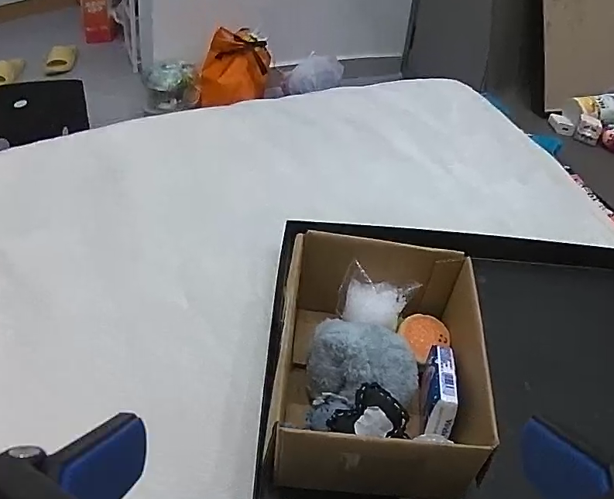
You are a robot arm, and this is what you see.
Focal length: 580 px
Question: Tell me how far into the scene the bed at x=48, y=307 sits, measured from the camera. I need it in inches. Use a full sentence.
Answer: Along the camera's viewing axis, the bed at x=48, y=307 is 20.2in out.

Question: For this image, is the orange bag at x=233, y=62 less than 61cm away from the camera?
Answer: no

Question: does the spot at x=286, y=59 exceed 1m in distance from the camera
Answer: yes

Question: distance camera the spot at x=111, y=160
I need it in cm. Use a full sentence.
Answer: Looking through the camera, the spot at x=111, y=160 is about 69.6cm away.

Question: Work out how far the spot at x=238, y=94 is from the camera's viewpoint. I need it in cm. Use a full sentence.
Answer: From where the picture was taken, the spot at x=238, y=94 is about 149.3cm away.

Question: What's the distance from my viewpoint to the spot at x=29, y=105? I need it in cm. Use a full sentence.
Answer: From where the picture was taken, the spot at x=29, y=105 is about 121.9cm away.

